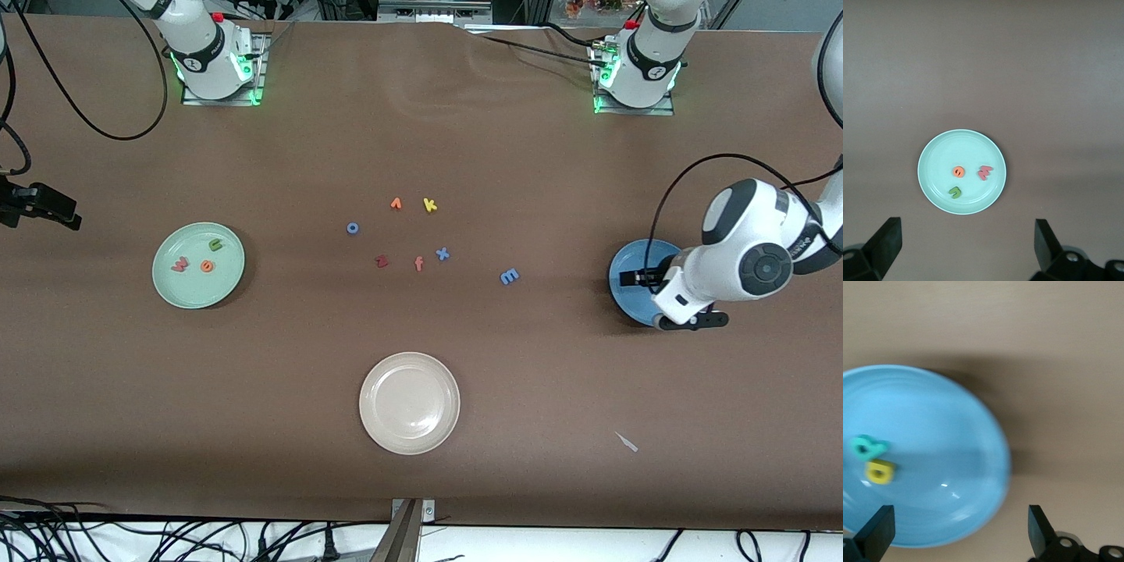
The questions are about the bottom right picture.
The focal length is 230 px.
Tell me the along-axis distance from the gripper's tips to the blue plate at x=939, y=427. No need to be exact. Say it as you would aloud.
six centimetres
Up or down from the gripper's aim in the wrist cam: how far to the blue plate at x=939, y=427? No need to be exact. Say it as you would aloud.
five centimetres up
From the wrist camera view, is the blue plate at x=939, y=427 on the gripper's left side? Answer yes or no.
yes
